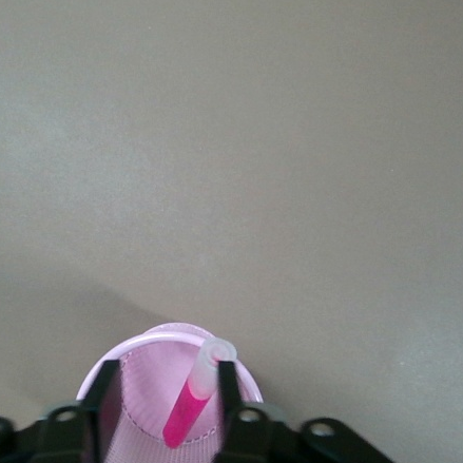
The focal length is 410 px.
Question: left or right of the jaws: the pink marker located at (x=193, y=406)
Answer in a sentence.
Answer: To center on the pink marker located at (x=193, y=406), the arm must translate right.

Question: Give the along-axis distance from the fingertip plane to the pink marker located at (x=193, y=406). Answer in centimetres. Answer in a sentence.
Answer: Looking down the gripper's axis, the fingertips are behind the pink marker located at (x=193, y=406) by 2.3 cm.

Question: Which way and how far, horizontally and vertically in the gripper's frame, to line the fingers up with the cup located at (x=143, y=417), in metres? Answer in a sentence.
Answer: In the gripper's frame, pointing the fingers straight at the cup located at (x=143, y=417) calls for a shift of 0.023 m to the left and 0.059 m down.

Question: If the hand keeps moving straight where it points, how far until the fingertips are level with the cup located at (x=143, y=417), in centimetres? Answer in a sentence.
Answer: The cup located at (x=143, y=417) lies ahead of the gripper tips, along the gripper axis, by 10.0 cm.

